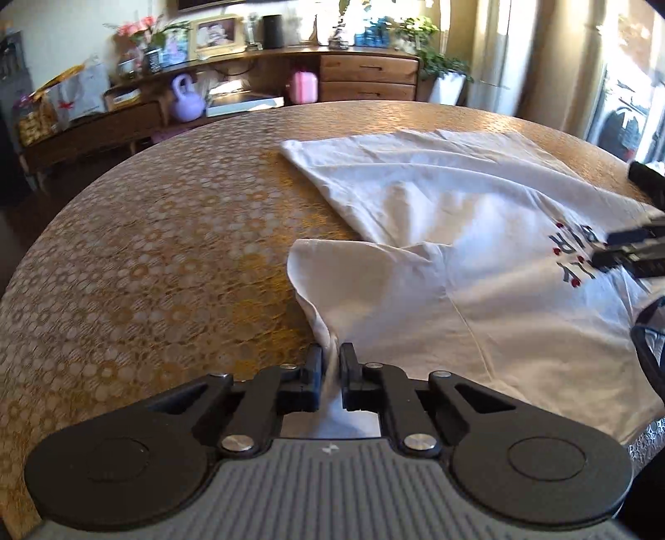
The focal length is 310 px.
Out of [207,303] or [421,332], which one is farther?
[207,303]

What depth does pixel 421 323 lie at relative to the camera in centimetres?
14.8

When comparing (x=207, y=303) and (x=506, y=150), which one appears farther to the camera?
(x=506, y=150)

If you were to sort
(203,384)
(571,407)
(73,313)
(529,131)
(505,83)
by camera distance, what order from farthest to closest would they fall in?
(505,83) → (529,131) → (73,313) → (571,407) → (203,384)

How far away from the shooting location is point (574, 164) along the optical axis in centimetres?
36.6

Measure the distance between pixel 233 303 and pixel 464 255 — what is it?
0.486 feet

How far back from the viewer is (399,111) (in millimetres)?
444

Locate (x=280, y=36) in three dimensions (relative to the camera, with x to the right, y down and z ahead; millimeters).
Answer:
(-253, -1255, 1255)

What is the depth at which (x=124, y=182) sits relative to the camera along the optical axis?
0.308 m

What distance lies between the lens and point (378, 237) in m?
0.199

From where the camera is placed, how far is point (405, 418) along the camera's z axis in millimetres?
66

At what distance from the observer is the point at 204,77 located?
1367 millimetres

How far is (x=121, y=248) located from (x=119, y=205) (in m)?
0.086

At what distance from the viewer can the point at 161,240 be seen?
228 mm

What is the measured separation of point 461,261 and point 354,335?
0.088 metres

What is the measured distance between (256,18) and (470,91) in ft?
4.159

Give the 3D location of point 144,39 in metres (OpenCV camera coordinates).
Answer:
(-0.971, -1.248, 1.049)

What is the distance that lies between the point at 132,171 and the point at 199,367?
312 mm

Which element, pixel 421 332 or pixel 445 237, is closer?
pixel 421 332

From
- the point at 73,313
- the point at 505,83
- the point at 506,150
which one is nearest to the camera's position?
the point at 73,313

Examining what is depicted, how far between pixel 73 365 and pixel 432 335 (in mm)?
220

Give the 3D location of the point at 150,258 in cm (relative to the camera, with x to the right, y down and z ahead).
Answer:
(-13.9, -1.4, 21.3)

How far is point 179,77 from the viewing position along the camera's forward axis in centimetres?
113.8
